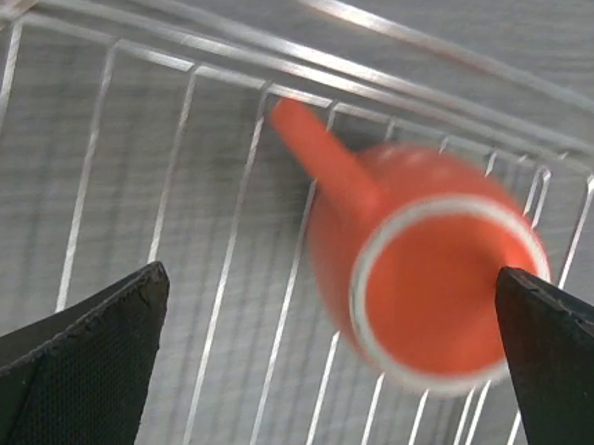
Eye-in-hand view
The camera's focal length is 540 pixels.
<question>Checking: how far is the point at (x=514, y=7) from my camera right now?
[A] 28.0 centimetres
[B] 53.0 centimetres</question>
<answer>[A] 28.0 centimetres</answer>
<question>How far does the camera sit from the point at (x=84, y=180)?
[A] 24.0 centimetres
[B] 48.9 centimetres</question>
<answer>[A] 24.0 centimetres</answer>
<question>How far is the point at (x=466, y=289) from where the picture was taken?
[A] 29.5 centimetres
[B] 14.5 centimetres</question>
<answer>[B] 14.5 centimetres</answer>
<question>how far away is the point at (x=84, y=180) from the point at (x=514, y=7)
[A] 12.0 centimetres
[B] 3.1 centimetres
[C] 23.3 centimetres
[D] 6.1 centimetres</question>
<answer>[C] 23.3 centimetres</answer>
